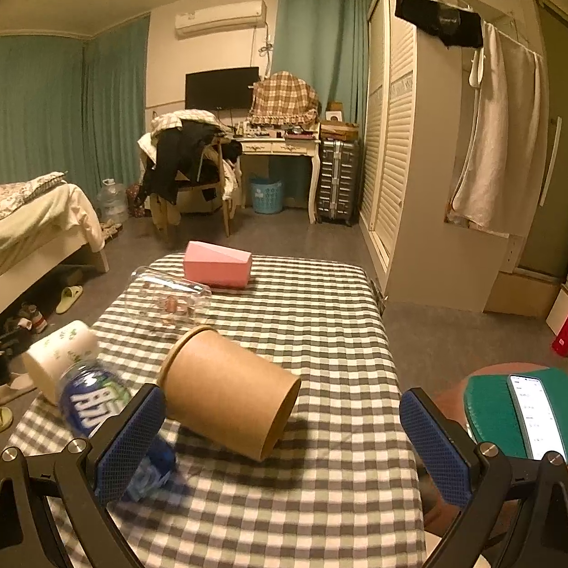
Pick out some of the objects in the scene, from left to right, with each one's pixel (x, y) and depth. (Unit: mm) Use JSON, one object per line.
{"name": "white paper roll", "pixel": [45, 361], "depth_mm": 191}
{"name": "green slipper", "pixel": [69, 295], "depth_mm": 1236}
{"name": "blue plastic bottle", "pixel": [91, 394], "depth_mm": 167}
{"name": "clear plastic jar", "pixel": [111, 202], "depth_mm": 2139}
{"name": "clear plastic jar", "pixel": [161, 298], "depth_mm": 305}
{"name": "pink box", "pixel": [209, 264], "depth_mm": 391}
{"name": "black monitor", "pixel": [214, 90], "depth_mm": 2005}
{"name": "brown paper cup", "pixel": [231, 396], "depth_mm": 175}
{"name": "blue plastic basket", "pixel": [267, 198], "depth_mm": 2354}
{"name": "black suitcase", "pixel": [338, 193], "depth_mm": 2104}

